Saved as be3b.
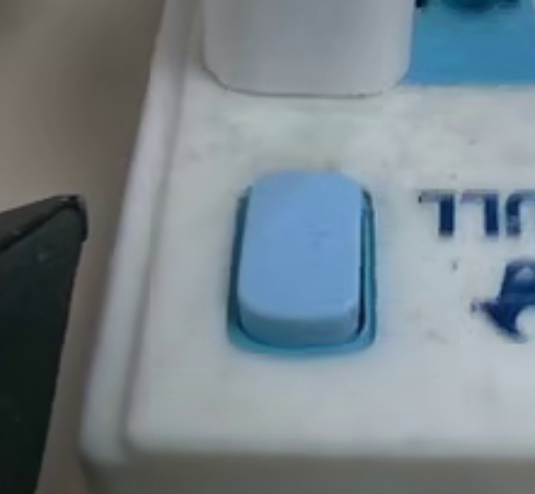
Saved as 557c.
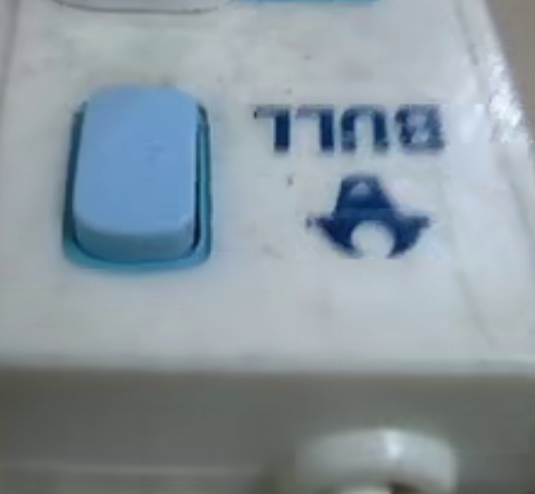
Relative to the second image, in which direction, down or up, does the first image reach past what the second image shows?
up

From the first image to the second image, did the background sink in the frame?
no

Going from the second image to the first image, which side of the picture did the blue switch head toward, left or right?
right

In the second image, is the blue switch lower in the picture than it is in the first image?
no

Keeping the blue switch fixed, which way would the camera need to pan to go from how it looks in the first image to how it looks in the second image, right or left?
right

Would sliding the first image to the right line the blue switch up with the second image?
no

